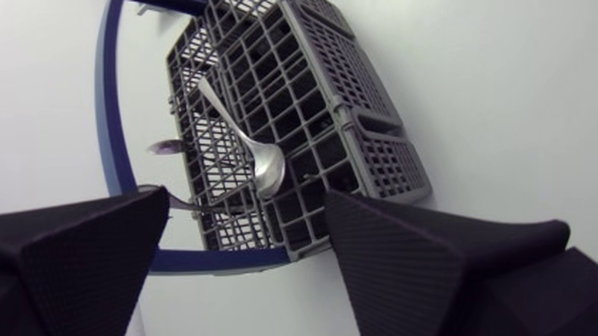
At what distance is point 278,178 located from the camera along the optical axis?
7.30 inches

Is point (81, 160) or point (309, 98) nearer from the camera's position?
point (309, 98)

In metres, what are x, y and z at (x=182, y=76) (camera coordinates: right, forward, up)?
(-0.105, 0.271, 0.082)

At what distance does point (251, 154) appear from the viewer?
0.679 feet

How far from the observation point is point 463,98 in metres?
0.234

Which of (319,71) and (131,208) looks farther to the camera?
(319,71)

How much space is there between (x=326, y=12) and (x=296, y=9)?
0.073m

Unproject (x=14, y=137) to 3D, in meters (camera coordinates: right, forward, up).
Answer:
(-0.585, 0.479, 0.036)

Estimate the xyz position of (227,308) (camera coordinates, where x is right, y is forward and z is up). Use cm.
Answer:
(-9.1, 41.0, -19.7)

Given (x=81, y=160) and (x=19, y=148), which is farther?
(x=81, y=160)

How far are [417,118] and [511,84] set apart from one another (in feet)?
0.286

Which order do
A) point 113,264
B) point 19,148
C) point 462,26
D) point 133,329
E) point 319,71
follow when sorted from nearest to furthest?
1. point 113,264
2. point 319,71
3. point 462,26
4. point 19,148
5. point 133,329

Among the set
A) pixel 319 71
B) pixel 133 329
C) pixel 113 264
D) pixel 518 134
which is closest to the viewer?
pixel 113 264

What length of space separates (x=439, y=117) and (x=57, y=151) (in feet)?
2.305

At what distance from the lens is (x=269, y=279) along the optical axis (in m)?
0.363

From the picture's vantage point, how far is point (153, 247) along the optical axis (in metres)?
0.094

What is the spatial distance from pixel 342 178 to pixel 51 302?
0.153 metres

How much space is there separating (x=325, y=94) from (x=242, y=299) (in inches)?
12.37

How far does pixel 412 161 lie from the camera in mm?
240

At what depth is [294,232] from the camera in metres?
0.189

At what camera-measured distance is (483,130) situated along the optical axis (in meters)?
0.225

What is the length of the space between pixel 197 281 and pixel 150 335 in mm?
263

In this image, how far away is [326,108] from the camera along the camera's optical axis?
7.05 inches
